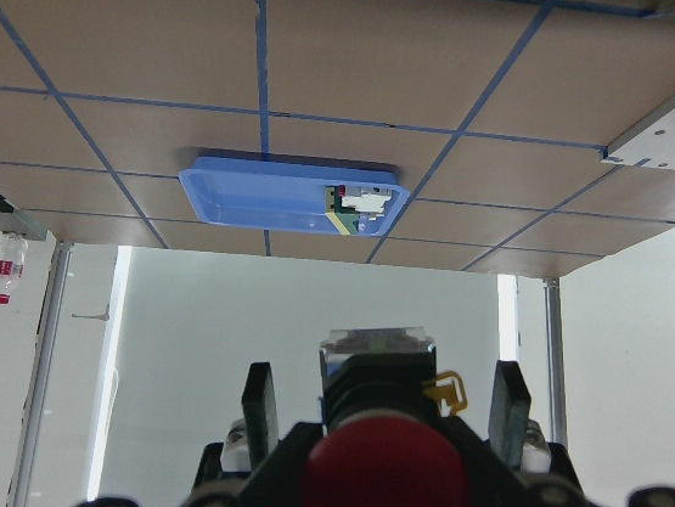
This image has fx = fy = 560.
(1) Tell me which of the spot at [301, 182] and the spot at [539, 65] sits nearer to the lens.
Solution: the spot at [539, 65]
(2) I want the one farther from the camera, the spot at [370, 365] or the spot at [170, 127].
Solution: the spot at [170, 127]
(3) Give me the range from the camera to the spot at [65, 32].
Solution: about 527 mm
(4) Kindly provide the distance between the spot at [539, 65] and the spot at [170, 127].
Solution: about 442 mm
